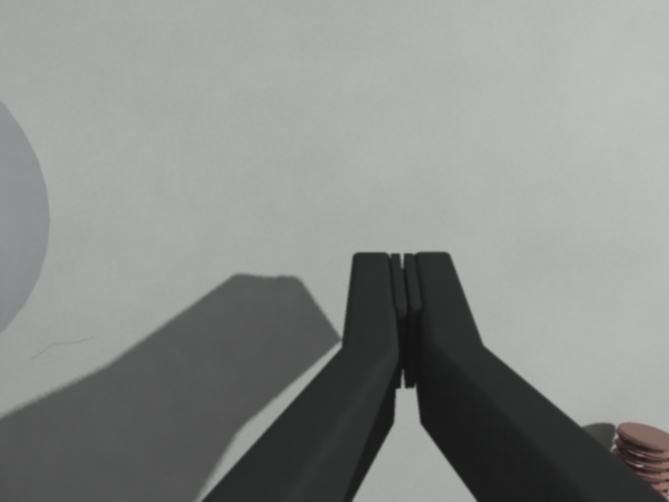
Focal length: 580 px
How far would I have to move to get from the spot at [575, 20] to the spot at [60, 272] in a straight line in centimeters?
14 cm
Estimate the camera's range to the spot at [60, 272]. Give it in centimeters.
13 cm
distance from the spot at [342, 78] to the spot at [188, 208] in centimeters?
5 cm
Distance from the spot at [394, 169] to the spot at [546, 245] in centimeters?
5 cm
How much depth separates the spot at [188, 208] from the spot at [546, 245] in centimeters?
2 cm
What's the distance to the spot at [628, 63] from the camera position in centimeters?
15 cm
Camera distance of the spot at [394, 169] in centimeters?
14 cm
